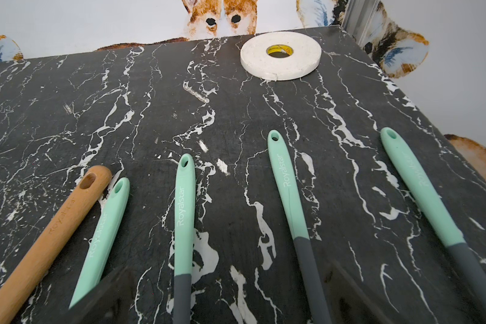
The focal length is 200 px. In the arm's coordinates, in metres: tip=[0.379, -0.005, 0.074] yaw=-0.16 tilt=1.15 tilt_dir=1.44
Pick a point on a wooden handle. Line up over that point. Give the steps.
Wooden handle: pixel (3, 307)
Spot straight below the gripper: (236, 296)
Error right in the picture ≈ -0.154 m
Error up in the picture ≈ -0.008 m
Picture right, in the arm's axes = (cos(yaw), sin(yaw)) = (cos(-0.16), sin(-0.16)) = (0.987, -0.159)
Picture up, in the arm's axes = (-sin(yaw), cos(yaw)) = (0.159, 0.987)
Move = error right × picture right + error up × picture up = -0.154 × (0.987, -0.159) + (-0.008) × (0.159, 0.987) = (-0.153, 0.017) m
New position = tip + move = (0.379, -0.005) + (-0.153, 0.017) = (0.226, 0.012) m
Distance to move = √((-0.153)² + 0.017²) = 0.154 m
Already lined up (within 0.02 m)? 0.154 ≥ 0.02, so no
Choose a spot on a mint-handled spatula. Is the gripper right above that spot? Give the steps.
Mint-handled spatula: pixel (404, 159)
Spot straight below the gripper: (236, 296)
Error right in the picture ≈ 0.154 m
Error up in the picture ≈ 0.096 m
Picture right, in the arm's axes = (cos(yaw), sin(yaw)) = (cos(-0.16), sin(-0.16)) = (0.987, -0.159)
Picture up, in the arm's axes = (-sin(yaw), cos(yaw)) = (0.159, 0.987)
Move = error right × picture right + error up × picture up = 0.154 × (0.987, -0.159) + 0.096 × (0.159, 0.987) = (0.167, 0.070) m
New position = tip + move = (0.379, -0.005) + (0.167, 0.070) = (0.546, 0.065) m
Distance to move = √(0.167² + 0.070²) = 0.181 m
Lined up (within 0.02 m)? 0.181 ≥ 0.02, so no
